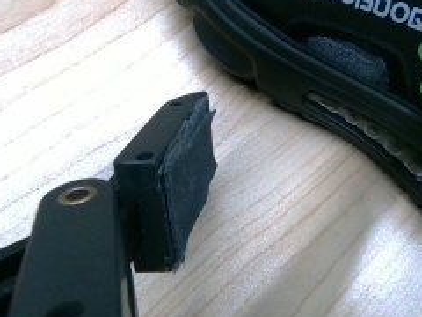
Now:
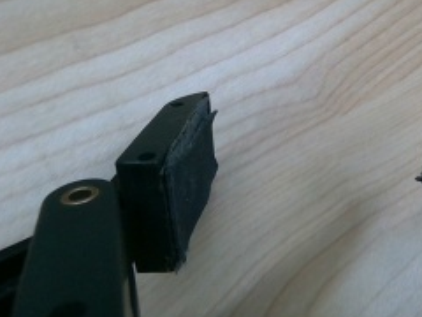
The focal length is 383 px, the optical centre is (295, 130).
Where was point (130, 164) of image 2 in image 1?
on the gripper
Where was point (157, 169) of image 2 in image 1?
on the gripper
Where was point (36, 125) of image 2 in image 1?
out of view
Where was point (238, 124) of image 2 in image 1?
hidden
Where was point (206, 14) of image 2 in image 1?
[44, 55]
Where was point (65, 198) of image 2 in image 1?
on the gripper
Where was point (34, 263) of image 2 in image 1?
on the gripper
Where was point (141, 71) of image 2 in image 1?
out of view
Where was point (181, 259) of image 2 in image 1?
on the gripper
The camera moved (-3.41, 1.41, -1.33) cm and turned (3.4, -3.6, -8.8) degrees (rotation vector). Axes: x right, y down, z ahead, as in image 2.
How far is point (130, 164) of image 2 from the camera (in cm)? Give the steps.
In image 1: it moves with the camera, so can't triangulate
Estimated depth ≈ 6.8 cm
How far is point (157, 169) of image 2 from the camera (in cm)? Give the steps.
In image 1: it moves with the camera, so can't triangulate
Estimated depth ≈ 6.8 cm
